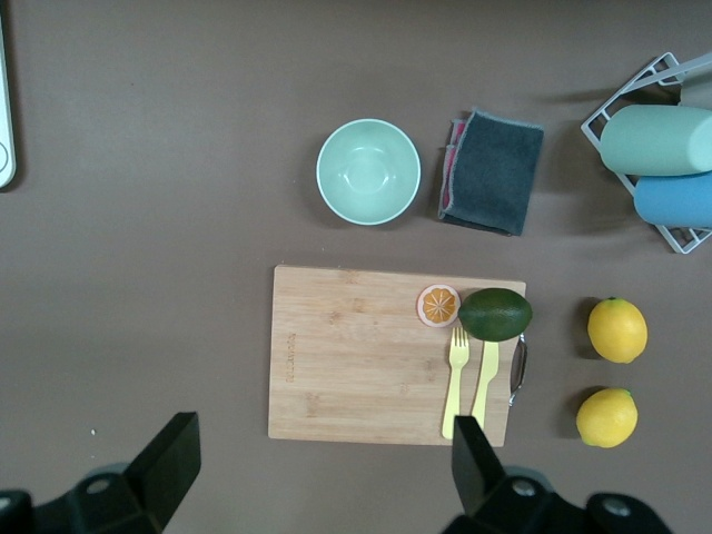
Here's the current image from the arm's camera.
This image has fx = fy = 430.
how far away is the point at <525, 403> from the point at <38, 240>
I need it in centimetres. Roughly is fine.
Straight line: 69 centimetres.
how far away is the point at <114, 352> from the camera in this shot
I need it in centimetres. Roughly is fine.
It's about 57 centimetres away.
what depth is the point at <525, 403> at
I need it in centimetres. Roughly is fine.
60 centimetres or so.
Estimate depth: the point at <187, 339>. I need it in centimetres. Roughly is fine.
The camera is 57 centimetres from the point at <187, 339>.
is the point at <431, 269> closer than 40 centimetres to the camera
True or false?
false
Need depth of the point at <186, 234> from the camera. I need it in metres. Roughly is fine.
The camera is 0.55 metres from the point at <186, 234>.
